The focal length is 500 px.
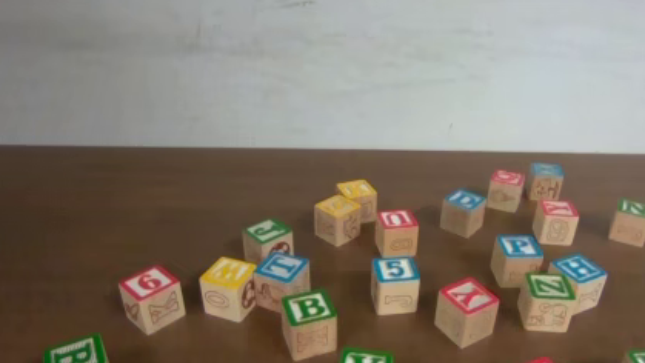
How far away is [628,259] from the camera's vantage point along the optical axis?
0.408 m

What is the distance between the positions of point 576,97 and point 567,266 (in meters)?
0.310

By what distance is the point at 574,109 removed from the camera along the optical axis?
59.0cm

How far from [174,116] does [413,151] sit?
0.289 metres

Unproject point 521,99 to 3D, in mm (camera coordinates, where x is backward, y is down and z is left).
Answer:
(-587, -99, -239)

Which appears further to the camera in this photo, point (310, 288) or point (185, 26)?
point (185, 26)

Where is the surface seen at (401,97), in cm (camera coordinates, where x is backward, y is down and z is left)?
(-59.3, -9.8, -9.4)

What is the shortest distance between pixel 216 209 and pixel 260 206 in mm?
42

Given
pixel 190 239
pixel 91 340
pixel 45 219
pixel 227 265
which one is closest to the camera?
pixel 91 340

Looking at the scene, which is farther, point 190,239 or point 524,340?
point 190,239

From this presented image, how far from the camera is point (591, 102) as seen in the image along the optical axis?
1.917ft

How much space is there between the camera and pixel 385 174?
563 mm

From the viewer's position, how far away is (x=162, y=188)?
0.538m

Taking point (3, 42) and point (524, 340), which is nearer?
point (524, 340)

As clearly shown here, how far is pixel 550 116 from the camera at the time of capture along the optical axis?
0.595 meters

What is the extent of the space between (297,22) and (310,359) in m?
0.376

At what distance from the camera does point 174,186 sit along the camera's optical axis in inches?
21.30

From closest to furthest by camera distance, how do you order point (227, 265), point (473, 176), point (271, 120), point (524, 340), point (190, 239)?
point (524, 340) < point (227, 265) < point (190, 239) < point (473, 176) < point (271, 120)

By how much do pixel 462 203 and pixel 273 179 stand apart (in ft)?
0.695

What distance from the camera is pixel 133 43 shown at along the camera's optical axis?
22.80 inches

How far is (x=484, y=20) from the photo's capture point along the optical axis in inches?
21.66

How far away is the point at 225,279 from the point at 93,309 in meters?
0.103

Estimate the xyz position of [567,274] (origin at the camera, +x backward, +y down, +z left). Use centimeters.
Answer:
(-34.5, 6.8, -17.8)
